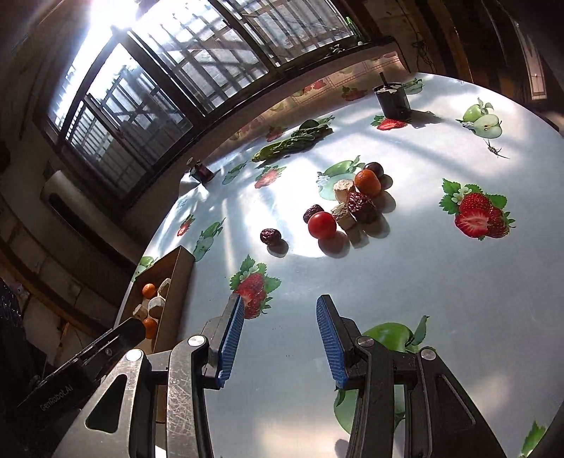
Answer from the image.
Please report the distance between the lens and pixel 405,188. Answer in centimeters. Around 21.0 centimeters.
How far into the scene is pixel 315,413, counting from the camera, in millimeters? That's 126 millimeters.
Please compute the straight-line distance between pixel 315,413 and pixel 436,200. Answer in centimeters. roughly 22.4 centimeters
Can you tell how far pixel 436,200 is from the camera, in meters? Depth: 0.176 meters.
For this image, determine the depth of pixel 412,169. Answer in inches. About 8.6 inches from the camera.
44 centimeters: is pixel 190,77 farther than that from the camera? yes
